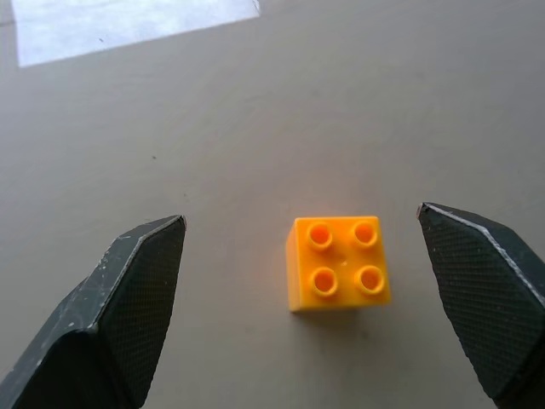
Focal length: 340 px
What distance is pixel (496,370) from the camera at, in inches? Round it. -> 3 inches.
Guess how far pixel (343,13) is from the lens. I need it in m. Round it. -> 0.22 metres.
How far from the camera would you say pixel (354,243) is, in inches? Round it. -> 5 inches.
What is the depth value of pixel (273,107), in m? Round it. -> 0.18 metres.
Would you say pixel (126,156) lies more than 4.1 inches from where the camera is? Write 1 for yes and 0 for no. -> 1
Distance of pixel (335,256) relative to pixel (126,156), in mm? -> 112 millimetres.
